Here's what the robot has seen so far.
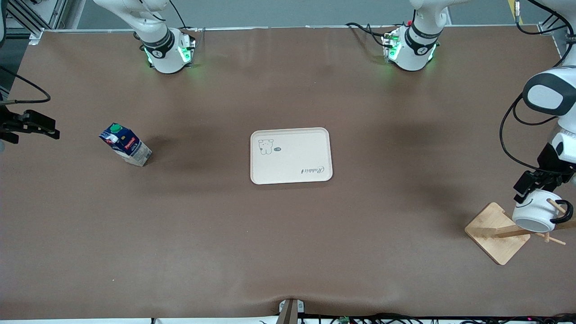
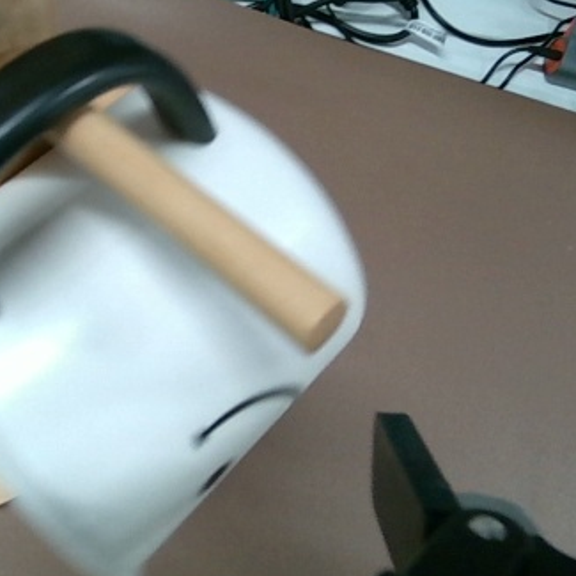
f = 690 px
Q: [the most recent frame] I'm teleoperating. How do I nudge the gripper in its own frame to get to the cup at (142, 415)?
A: left 0cm; up 2cm; back 4cm
